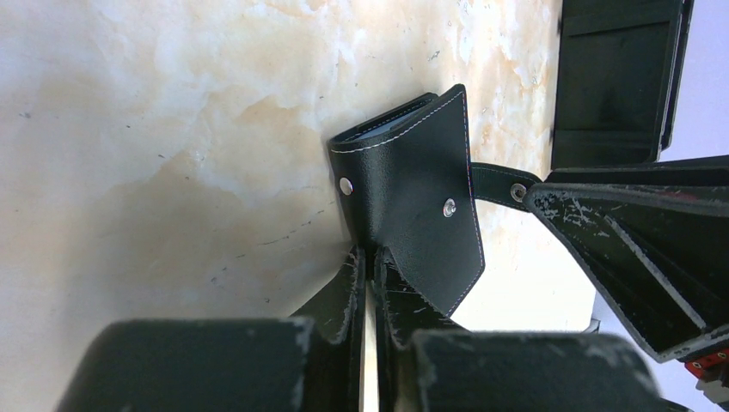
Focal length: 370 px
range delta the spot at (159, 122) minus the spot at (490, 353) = 6 cm.
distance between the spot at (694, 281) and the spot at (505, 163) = 14 cm.
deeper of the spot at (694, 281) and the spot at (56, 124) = The spot at (694, 281).
